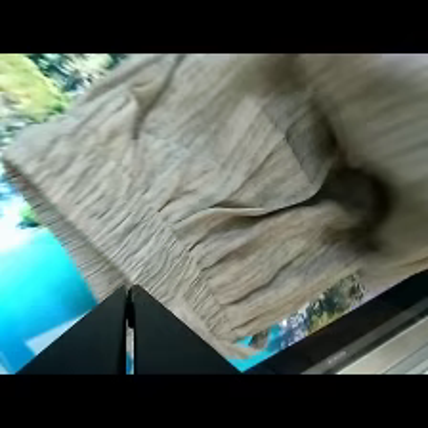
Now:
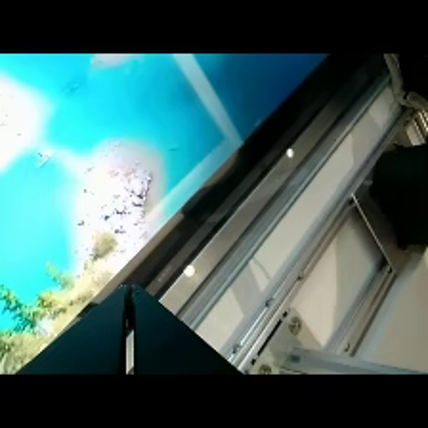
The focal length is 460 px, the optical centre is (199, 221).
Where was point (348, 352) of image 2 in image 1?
out of view
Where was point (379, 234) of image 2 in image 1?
out of view
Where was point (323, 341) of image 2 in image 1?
out of view
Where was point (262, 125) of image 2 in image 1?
out of view
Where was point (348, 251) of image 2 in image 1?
out of view
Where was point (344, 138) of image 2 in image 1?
out of view
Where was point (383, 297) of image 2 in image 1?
out of view
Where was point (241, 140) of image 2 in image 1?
out of view
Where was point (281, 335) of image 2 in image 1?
out of view
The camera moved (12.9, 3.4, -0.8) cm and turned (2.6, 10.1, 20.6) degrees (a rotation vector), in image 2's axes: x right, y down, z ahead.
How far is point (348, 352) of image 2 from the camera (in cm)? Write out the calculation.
Same point in image 1: out of view, so can't triangulate
Depth ≈ 53.2 cm
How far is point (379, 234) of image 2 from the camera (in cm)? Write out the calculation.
Same point in image 1: out of view, so can't triangulate
Depth ≈ 57.0 cm
